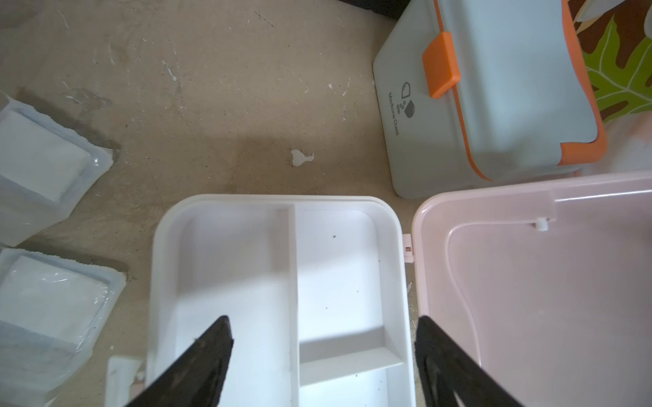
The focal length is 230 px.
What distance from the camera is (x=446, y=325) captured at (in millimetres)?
173

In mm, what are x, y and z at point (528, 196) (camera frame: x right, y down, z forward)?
(139, -3, 155)

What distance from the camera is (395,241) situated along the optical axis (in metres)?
0.17

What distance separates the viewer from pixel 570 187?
14.2cm

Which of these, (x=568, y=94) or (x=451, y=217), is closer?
(x=451, y=217)

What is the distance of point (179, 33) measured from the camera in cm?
27.3

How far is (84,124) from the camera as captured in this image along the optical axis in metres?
0.23

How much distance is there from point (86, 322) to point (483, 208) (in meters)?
0.35

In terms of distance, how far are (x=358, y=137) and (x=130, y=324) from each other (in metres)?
0.32

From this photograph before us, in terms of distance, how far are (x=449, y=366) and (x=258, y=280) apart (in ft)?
0.38

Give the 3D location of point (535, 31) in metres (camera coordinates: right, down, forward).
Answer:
(0.197, -0.149, 0.212)

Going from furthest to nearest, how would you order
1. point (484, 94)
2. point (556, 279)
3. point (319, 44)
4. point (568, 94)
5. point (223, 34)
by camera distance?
point (319, 44) > point (223, 34) > point (568, 94) > point (484, 94) > point (556, 279)

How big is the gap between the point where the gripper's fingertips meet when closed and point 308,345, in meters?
0.08

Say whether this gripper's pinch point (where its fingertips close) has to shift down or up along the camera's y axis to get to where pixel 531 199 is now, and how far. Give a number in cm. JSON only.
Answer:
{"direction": "up", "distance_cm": 5.1}

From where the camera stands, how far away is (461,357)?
71mm

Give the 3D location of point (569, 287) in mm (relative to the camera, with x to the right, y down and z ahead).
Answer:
(158, 52, 146)

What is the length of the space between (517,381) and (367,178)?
0.23 metres

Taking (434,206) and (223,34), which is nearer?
(434,206)

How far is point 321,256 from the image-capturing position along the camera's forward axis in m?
0.17

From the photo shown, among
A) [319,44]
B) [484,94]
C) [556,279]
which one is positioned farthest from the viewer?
[319,44]

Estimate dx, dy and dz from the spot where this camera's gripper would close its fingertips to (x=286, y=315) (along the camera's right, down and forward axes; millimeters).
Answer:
(-26, 23, 60)

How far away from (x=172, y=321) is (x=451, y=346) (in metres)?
0.15

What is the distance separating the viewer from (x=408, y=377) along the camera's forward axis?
0.17m

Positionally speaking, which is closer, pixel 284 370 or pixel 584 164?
pixel 284 370

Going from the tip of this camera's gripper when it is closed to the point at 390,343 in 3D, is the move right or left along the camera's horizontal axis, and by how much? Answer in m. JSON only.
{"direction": "right", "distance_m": 0.050}

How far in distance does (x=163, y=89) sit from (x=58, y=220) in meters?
0.16

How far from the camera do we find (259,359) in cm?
14.7
